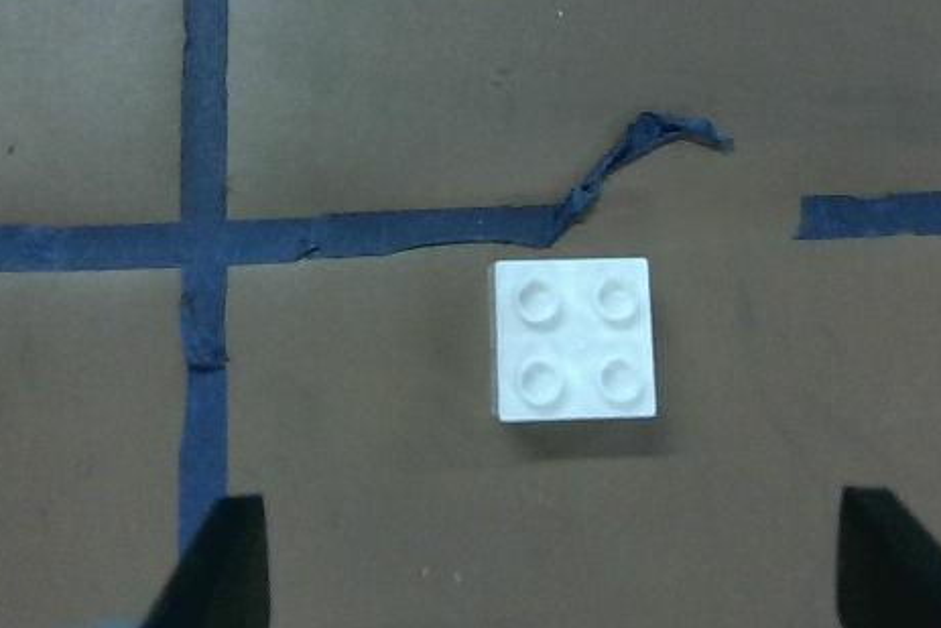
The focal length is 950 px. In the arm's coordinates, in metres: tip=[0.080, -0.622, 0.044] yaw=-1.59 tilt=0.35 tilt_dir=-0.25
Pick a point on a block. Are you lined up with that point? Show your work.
Block: pixel (570, 318)
Spot straight below the gripper: (517, 489)
Offset right in the picture ≈ 0.009 m
Offset up in the picture ≈ 0.035 m
Picture right, in the arm's axes = (cos(yaw), sin(yaw)) = (cos(-1.59), sin(-1.59)) = (-0.019, -1.000)
Picture up, in the arm's axes = (-sin(yaw), cos(yaw)) = (1.000, -0.019)
Move = offset right × picture right + offset up × picture up = 0.009 × (-0.019, -1.000) + 0.035 × (1.000, -0.019) = (0.035, -0.010) m
New position = tip + move = (0.080, -0.622) + (0.035, -0.010) = (0.115, -0.632) m
Distance to move = √(0.035² + (-0.010)²) = 0.036 m
Lined up (within 0.02 m)? 0.036 ≥ 0.02, so no
